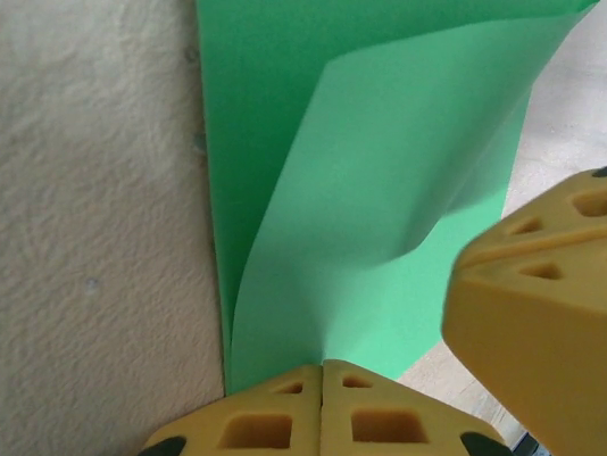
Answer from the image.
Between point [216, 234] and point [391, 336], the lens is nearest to point [216, 234].
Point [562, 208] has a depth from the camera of 3.1 inches.
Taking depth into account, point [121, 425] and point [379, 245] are 2.1 inches apart.
